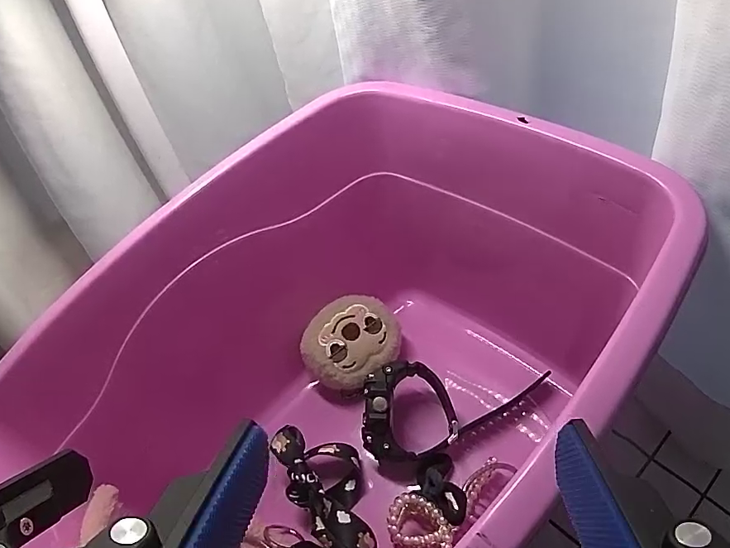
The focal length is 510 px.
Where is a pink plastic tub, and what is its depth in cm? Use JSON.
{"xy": [212, 261], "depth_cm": 29.7}
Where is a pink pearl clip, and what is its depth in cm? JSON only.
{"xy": [422, 521], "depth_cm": 29.2}
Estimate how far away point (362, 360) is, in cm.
36.2
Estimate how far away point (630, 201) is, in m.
0.23
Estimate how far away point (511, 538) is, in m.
0.13
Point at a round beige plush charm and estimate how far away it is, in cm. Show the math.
Pixel: (350, 346)
Endpoints: (310, 373), (388, 310)
Apparent size = sqrt((388 - 310)^2 + (373 - 310)^2) = 100 px
Physical size: about 7.4 cm
Distance = focal length * physical size / apparent size = 510 * 7.4 / 100 = 37.7 cm
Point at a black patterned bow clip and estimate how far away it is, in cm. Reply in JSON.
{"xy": [322, 496], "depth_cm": 30.6}
